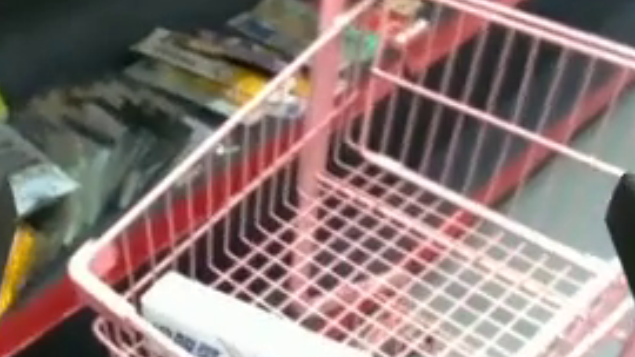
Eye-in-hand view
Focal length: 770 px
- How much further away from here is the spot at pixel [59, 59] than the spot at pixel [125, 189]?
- by 14.7 cm
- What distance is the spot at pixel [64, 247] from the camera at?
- It's 87.3 cm away.
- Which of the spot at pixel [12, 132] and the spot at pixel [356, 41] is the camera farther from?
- It would be the spot at pixel [356, 41].
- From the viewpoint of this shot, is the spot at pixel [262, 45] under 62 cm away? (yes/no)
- no
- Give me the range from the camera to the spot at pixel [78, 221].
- Its depth is about 88.5 cm.
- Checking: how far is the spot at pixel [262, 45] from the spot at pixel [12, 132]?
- About 41.2 cm, straight-line.
